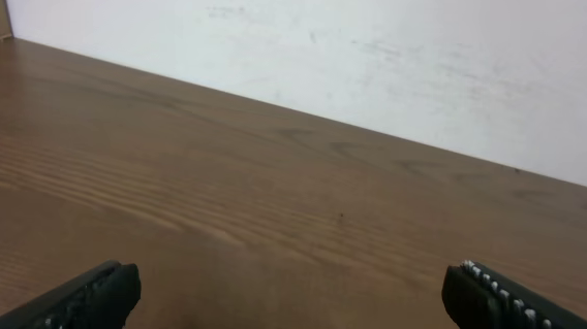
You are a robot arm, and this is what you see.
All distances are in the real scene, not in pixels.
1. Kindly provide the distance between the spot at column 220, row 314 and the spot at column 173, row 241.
Roughly 8.6 centimeters.
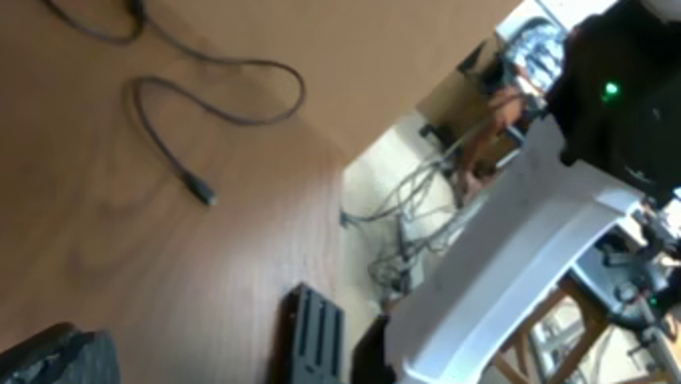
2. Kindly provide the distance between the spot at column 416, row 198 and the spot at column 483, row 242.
Roughly 312.3 centimeters.
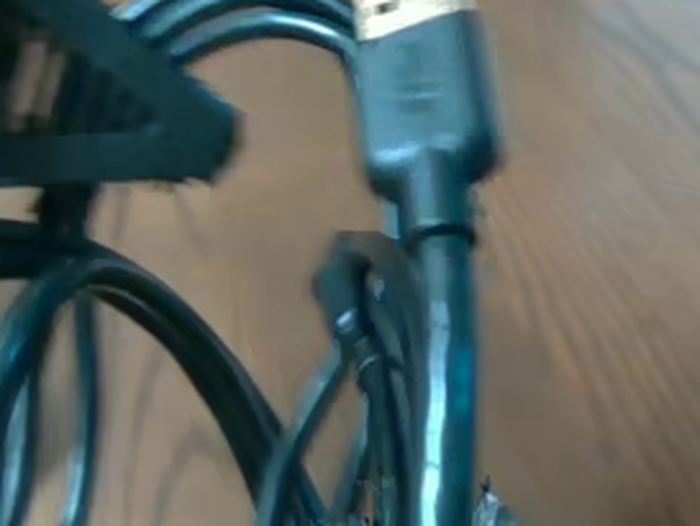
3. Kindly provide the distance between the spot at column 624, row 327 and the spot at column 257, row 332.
Roughly 24.0 centimeters.
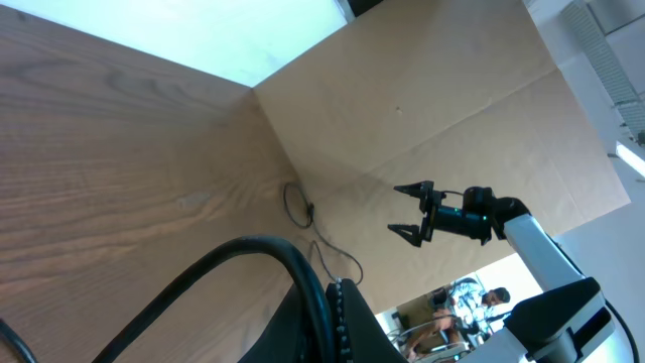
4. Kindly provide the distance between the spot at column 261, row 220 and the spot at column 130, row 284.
Roughly 35.1 centimeters.
